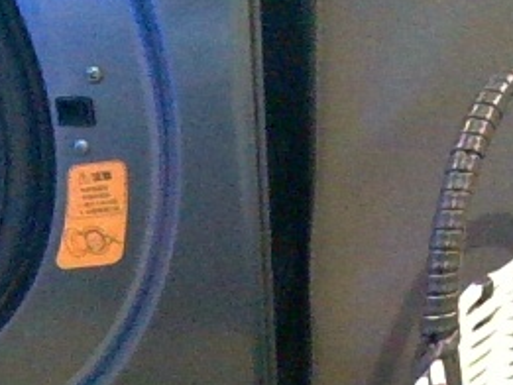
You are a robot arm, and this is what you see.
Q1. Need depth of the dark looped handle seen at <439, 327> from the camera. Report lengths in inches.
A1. 10.3 in

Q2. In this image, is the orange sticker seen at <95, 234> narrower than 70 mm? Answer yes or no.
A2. yes

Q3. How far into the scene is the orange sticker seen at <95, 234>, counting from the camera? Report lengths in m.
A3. 0.422 m

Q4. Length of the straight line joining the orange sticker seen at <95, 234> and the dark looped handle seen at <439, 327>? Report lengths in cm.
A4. 22.3 cm

